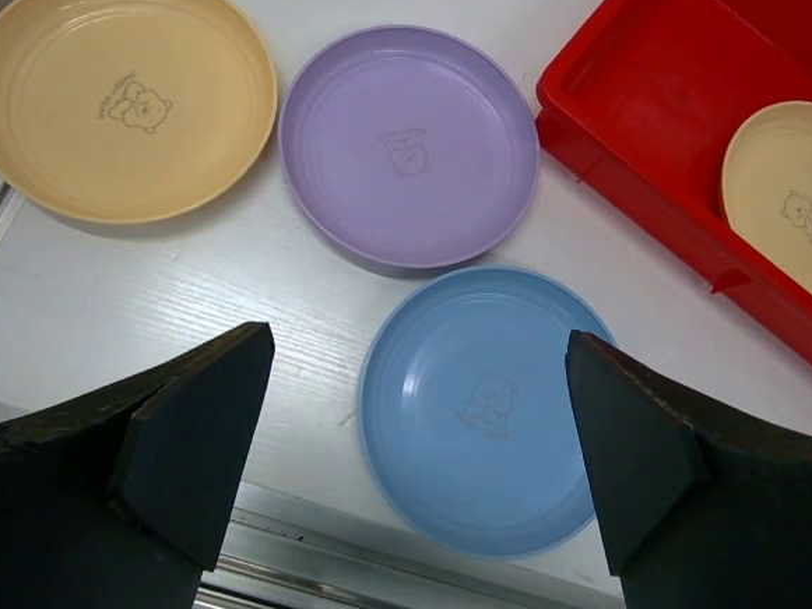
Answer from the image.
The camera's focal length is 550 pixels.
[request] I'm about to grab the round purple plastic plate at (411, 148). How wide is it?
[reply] Around 20 centimetres, I'd say.
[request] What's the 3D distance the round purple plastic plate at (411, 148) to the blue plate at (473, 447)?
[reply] My estimate is 23 centimetres.
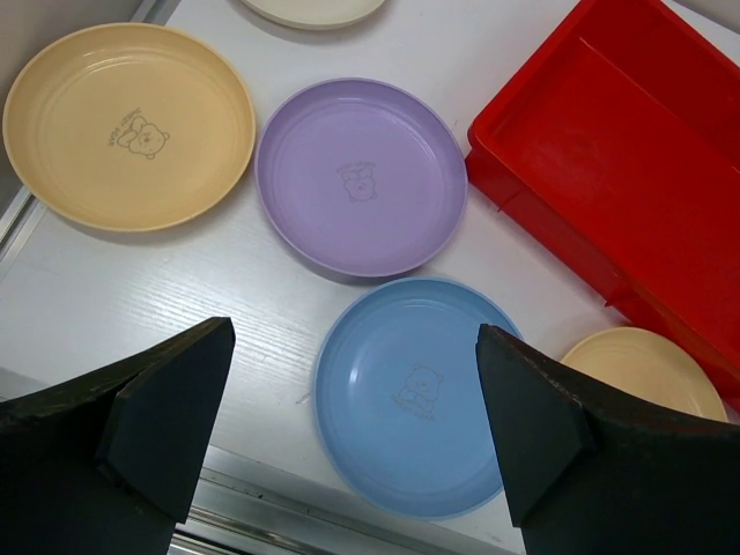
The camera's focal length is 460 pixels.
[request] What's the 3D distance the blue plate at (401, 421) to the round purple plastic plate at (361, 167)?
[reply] My estimate is 24 centimetres.
